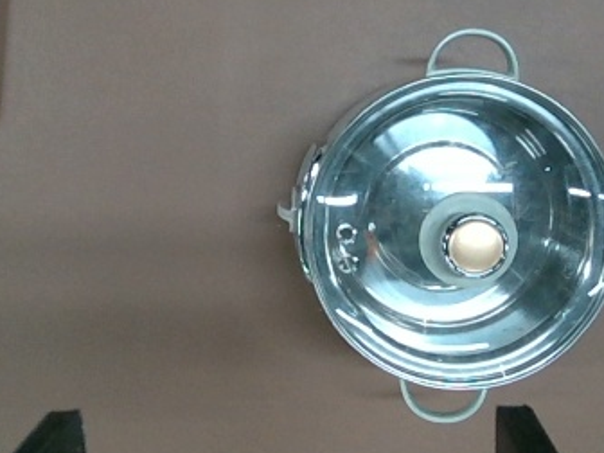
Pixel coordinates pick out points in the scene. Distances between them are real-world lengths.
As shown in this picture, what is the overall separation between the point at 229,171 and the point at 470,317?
0.842 feet

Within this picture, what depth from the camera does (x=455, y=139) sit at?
1.962ft

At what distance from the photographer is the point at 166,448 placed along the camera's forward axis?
0.704 metres

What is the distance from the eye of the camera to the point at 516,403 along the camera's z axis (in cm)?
67.7

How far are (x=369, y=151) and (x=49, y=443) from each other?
1.538ft

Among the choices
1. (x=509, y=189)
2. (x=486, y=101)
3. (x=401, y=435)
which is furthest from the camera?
(x=401, y=435)

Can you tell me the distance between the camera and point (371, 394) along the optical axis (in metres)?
0.684

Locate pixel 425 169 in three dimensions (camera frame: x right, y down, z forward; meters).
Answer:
(0.108, -0.050, 0.607)

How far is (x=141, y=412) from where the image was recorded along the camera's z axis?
2.297ft

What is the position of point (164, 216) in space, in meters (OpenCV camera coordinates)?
(-0.130, -0.010, 0.670)

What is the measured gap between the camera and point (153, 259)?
26.64 inches

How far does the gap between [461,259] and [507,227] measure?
49 millimetres

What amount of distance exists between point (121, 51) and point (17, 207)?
0.180m

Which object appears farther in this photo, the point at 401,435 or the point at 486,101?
the point at 401,435

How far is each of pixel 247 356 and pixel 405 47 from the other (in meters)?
0.330

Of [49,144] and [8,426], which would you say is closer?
[49,144]

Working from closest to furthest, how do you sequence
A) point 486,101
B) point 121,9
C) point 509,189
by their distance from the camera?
1. point 486,101
2. point 509,189
3. point 121,9

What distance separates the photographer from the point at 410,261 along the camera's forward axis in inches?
23.72

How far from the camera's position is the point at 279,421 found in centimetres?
69.3

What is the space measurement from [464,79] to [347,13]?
6.09 inches

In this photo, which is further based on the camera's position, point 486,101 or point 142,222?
point 142,222

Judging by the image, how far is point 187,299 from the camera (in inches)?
26.80

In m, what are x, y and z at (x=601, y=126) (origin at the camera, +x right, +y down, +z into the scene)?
(0.281, -0.093, 0.632)
